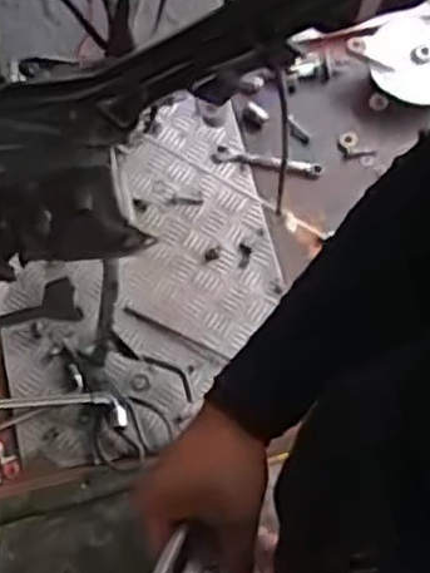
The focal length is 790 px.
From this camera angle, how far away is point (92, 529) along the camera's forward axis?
4.495 ft

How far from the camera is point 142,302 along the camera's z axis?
1.098 meters

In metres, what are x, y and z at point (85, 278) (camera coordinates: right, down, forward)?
(-0.182, -0.010, 1.110)

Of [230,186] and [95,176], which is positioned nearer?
[95,176]

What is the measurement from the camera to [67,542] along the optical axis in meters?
1.357

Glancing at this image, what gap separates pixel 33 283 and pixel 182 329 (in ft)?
0.701

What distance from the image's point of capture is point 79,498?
138.0cm

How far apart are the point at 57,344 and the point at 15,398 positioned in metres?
0.095

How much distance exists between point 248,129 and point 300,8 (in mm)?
681

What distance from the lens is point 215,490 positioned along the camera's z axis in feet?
1.516

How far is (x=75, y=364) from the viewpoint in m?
1.048

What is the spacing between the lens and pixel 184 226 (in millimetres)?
1151

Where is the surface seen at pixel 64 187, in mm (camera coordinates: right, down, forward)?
(-152, -99, 805)

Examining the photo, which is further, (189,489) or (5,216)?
(5,216)

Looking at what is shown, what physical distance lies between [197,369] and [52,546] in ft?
1.737

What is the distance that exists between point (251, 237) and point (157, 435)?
322 mm

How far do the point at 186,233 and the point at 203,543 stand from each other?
2.369 ft

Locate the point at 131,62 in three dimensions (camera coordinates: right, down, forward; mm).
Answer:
(-58, -152, 560)

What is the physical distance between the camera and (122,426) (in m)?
0.993

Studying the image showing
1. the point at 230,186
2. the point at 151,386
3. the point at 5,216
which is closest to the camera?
the point at 5,216

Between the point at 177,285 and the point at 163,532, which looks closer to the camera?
the point at 163,532

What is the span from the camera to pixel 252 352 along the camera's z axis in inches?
20.76

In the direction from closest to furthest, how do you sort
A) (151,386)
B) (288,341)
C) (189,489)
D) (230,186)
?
(189,489), (288,341), (151,386), (230,186)
